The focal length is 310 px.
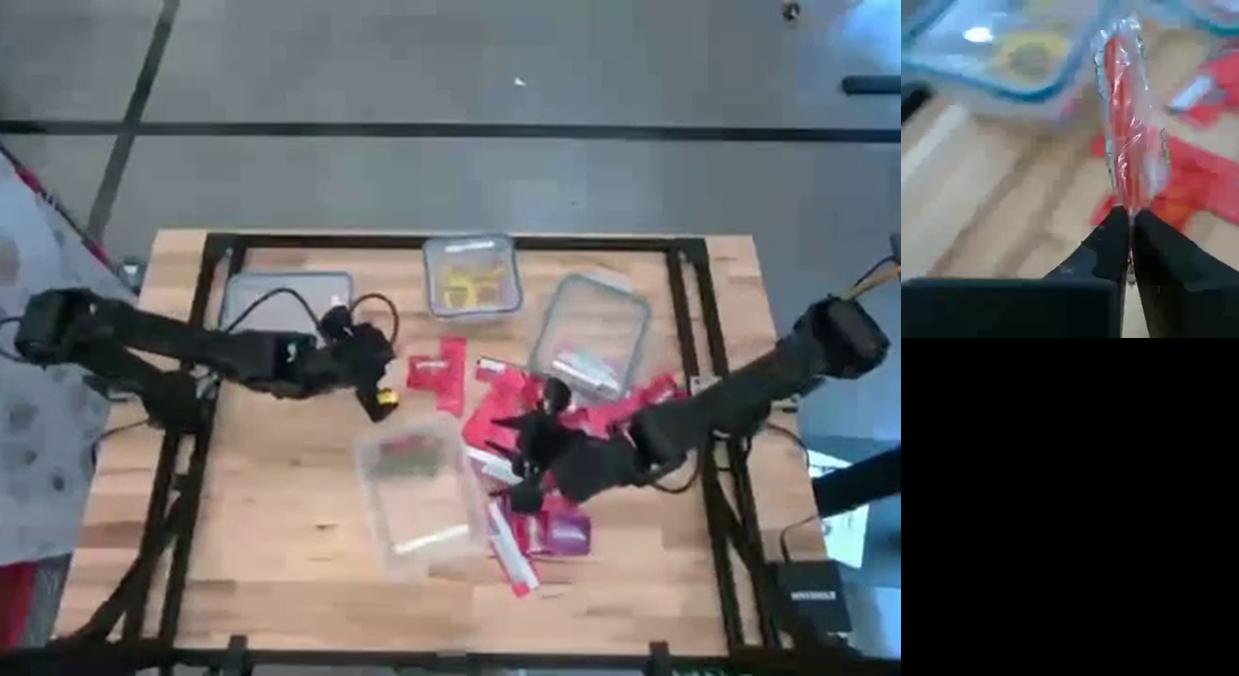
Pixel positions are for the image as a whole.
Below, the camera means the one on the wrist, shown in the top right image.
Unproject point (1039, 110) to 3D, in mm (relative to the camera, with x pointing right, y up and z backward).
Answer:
(-23, 46, -245)

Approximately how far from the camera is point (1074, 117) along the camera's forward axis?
29.8 centimetres

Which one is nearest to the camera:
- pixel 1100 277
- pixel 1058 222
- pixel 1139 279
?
pixel 1100 277

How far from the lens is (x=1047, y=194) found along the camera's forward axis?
0.262m

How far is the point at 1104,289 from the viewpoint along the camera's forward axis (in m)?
0.034

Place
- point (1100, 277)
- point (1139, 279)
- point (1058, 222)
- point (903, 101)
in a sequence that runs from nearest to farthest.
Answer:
point (1100, 277) → point (1139, 279) → point (1058, 222) → point (903, 101)

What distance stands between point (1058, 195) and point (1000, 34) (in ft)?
0.512

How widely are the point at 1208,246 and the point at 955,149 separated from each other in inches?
9.67

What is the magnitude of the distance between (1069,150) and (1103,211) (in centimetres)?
6.9

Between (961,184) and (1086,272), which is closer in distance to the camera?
(1086,272)

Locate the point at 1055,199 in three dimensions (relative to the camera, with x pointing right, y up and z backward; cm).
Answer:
(-1.2, -2.6, -25.8)

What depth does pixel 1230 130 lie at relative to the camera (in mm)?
252

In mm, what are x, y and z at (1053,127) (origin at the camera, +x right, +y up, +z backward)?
(-15, 40, -298)

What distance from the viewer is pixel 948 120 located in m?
0.332

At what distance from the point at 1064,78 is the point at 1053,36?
53 mm

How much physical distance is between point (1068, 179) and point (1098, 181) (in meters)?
0.027

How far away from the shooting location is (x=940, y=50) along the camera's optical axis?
28.3 cm

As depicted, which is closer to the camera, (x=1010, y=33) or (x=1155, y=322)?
(x=1155, y=322)

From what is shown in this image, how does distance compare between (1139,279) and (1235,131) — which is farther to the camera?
(1235,131)

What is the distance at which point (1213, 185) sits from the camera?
232 mm

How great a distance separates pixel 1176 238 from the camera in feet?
0.251

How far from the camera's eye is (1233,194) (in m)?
0.224
